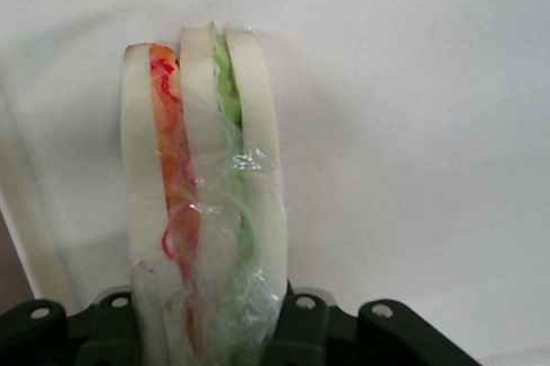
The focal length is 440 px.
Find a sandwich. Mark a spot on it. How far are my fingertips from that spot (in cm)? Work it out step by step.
Where the fingertips would meet: pixel (222, 267), depth ≈ 16.3 cm
Sandwich: pixel (202, 190), depth ≈ 12.1 cm
Forward = object depth - fingertip depth = 12.1 - 16.3 = -4.2 cm
Right of the fingertips ≈ -0.3 cm
Down from the fingertips ≈ -3.5 cm
Straight-line distance = √(forward² + right² + down²) = √((-4.2)² + (-0.3)² + (-3.5)²) = 5.5 cm
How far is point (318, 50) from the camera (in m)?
0.173
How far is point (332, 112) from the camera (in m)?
0.179
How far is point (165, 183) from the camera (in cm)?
12.3
